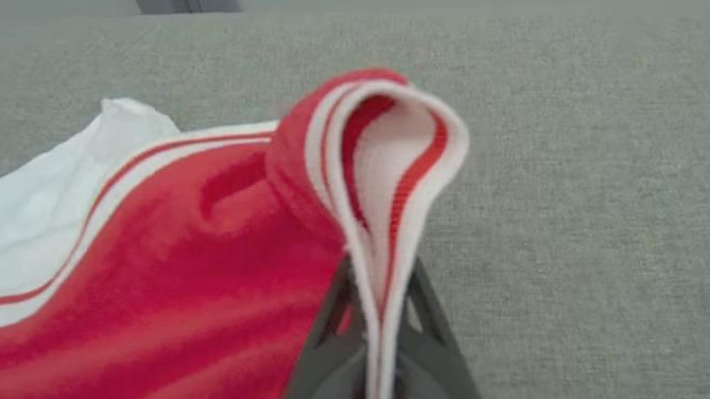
> Looking at this photo, what's the depth of the spot at (471, 105)?
21.5 centimetres.
> Looking at this photo, what's the depth of the spot at (81, 67)?
24.6 centimetres.
> Looking at this photo, what's the depth of the spot at (573, 35)?
24.2 centimetres.
> Looking at this photo, what's the depth of the spot at (543, 74)?
22.6 centimetres.
> Looking at this photo, what's the depth of the spot at (565, 340)?
15.6 centimetres.
> Looking at this photo, what's the depth of the spot at (484, 140)?
20.3 centimetres.
